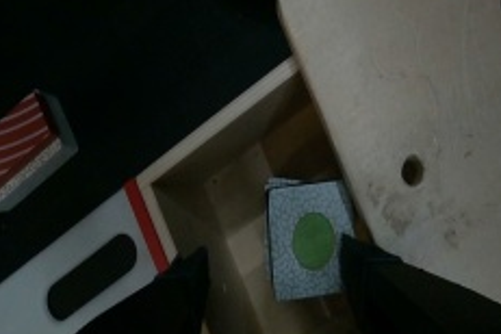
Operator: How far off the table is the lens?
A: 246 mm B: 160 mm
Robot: A
